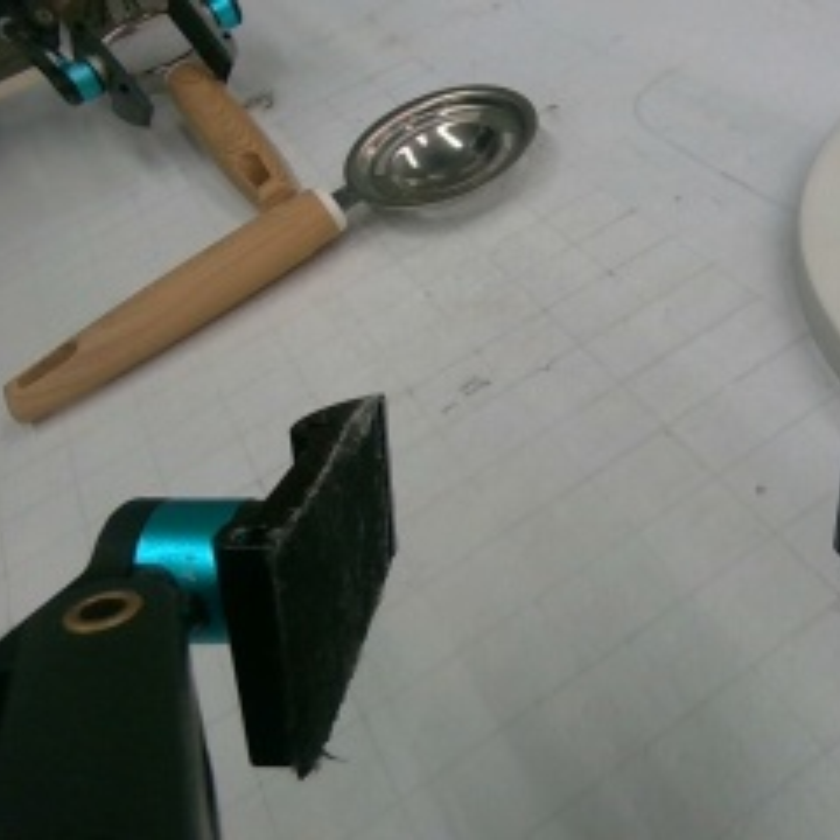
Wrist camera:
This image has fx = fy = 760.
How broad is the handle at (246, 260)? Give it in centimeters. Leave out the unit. 1.9
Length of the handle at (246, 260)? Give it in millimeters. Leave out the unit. 120
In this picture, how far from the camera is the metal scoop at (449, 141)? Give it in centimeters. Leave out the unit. 28.4
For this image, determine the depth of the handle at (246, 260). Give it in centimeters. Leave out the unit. 25.0
